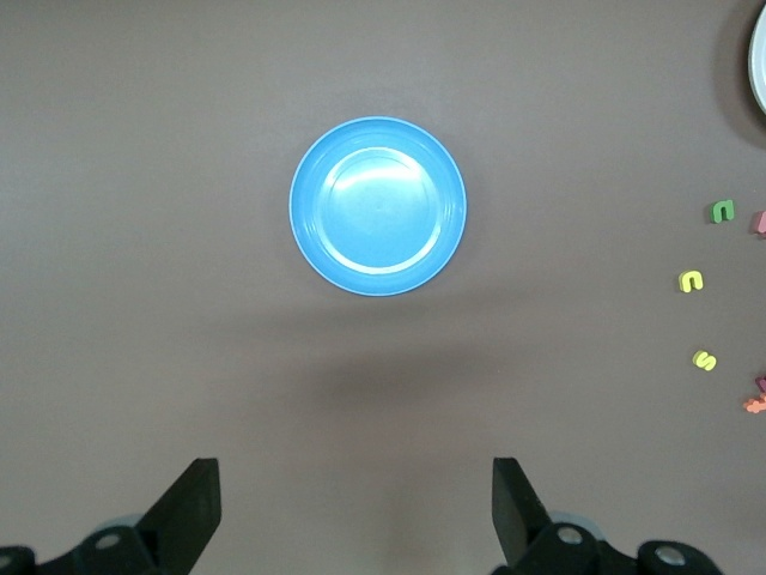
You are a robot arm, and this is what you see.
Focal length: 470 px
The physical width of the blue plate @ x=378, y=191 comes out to 19.7 centimetres.
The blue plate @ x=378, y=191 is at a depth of 53.1 centimetres.
